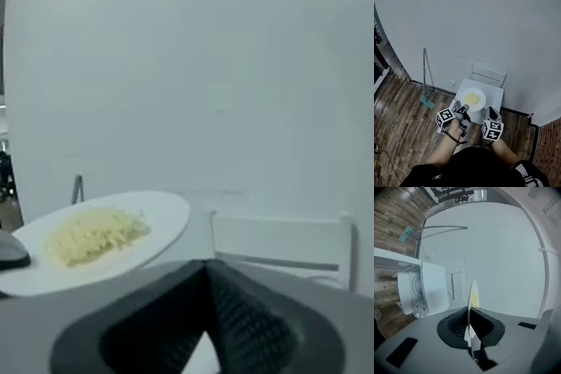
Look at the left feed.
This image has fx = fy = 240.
the spot at (202, 124) distance to camera	59 centimetres
camera depth of the spot at (313, 123)	45 centimetres
the spot at (204, 61) distance to camera	54 centimetres
larger camera distance the spot at (284, 257) or the spot at (108, 113)	The spot at (108, 113)
camera depth of the spot at (373, 2)	31 centimetres
